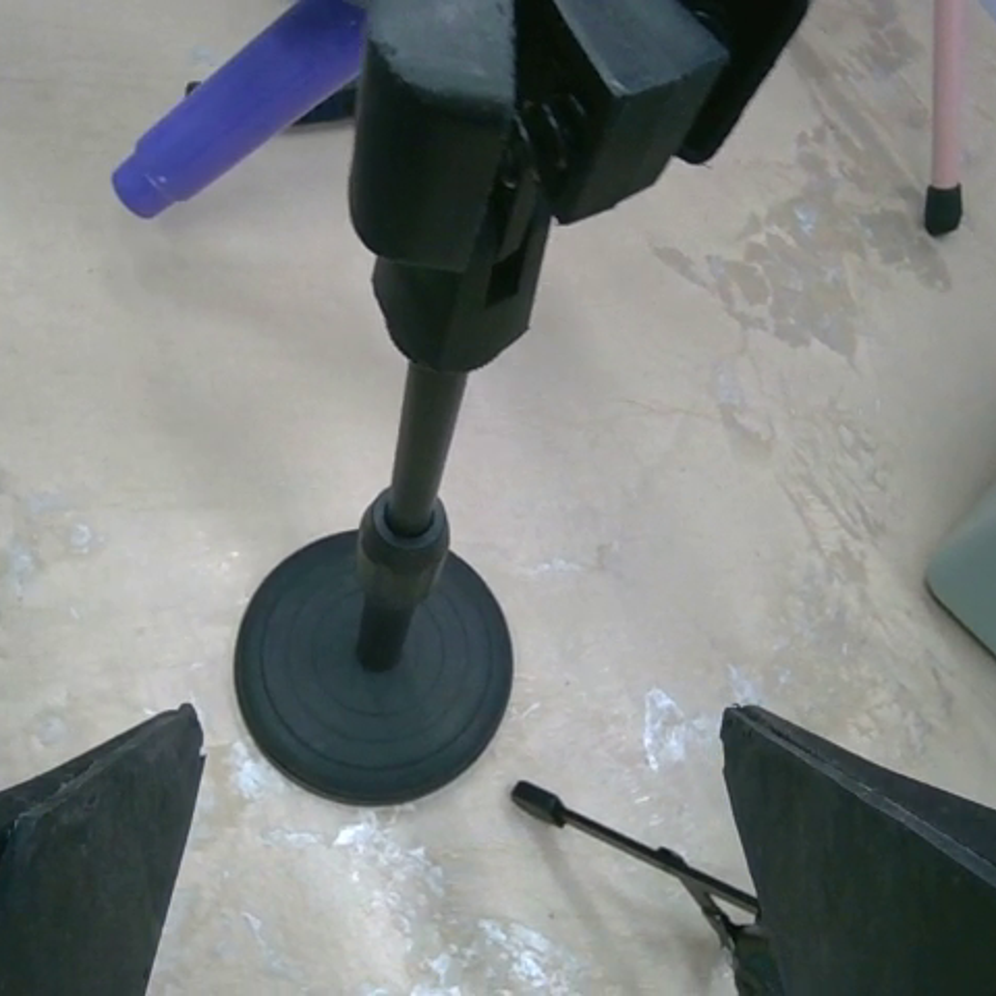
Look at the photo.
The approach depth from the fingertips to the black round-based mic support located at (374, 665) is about 0.130 m.
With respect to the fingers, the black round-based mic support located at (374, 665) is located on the left.
